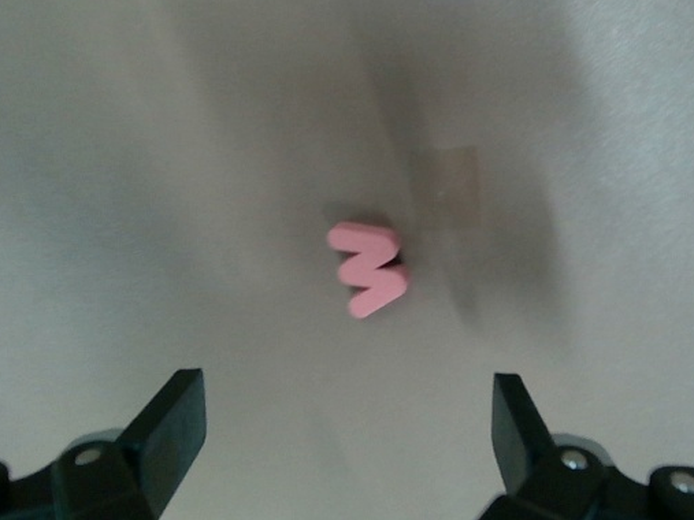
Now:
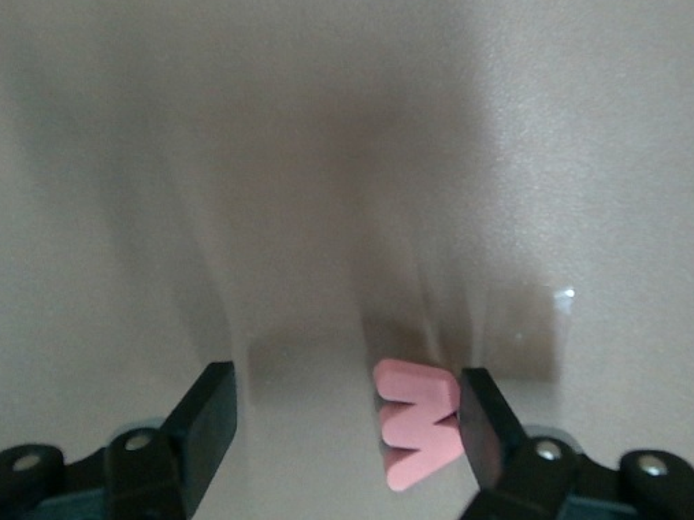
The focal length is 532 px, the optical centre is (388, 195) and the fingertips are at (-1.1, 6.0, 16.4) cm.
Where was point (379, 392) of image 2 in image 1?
[331, 245]
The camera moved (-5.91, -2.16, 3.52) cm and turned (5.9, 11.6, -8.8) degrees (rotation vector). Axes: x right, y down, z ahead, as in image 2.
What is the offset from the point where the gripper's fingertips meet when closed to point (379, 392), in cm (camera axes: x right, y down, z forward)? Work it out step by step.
Match in image 1: (331, 245)
Lens distortion: small
Without the rotation = (331, 245) rotated by (-5.9, -11.6, 8.8) degrees = (205, 286)
Parallax in x = 205 - 379 = -174 px
Pixels from centre = 205 - 388 = -183 px
Depth = (focal length * move right - pixels from centre * move ahead) / parallax = (532 * (-5.91) - (-183) * 3.52) / (-174) = (-3144.12 - (-644.16)) / (-174) = -2499.96 / (-174) = 14.4 cm
Right of the camera = (x - centre x) * depth / focal length = (379 - 388) * 14.4 / 532 = -0.2 cm
Down from the camera = (y - centre y) * depth / focal length = (392 - 195) * 14.4 / 532 = 5.3 cm
Offset = (right, down, depth) - fingertips = (-0.2, 5.3, 14.4) - (-1.1, 6.0, 16.4) = (0.9, -0.7, -2.0) cm
Would closing now pinch that exact spot? yes
